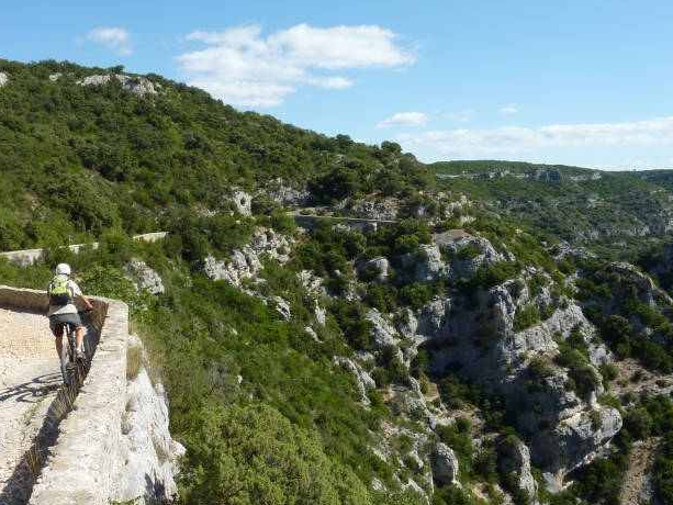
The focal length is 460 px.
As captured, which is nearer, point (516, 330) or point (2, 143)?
point (2, 143)

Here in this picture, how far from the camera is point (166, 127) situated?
46739mm

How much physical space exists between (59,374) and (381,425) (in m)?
25.5

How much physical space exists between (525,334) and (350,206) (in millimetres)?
19547

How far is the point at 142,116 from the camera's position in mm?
47671

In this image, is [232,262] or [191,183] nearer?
[232,262]

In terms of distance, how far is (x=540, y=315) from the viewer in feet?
136

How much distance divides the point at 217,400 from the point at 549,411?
30.9 meters

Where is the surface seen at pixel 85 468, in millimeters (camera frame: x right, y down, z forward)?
(-2377, 2041, 4066)

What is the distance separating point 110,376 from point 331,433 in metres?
19.1

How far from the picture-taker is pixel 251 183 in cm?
4630

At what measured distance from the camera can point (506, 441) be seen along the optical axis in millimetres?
33940

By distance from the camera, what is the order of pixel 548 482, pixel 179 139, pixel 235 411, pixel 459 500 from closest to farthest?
pixel 235 411
pixel 459 500
pixel 548 482
pixel 179 139

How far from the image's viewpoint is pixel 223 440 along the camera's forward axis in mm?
6970

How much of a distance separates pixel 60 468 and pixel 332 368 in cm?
2795

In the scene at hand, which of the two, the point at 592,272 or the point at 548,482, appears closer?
the point at 548,482

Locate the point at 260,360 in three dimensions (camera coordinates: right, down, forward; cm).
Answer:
(-416, 592, 2462)

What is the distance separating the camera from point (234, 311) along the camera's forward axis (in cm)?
2864

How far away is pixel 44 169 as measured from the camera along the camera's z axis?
96.5ft

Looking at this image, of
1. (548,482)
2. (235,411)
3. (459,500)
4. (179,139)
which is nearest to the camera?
(235,411)

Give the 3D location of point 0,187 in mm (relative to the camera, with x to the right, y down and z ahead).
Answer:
(-18800, -3675, 24365)

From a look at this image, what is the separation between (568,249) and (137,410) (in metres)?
56.8

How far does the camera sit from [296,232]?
4204 cm
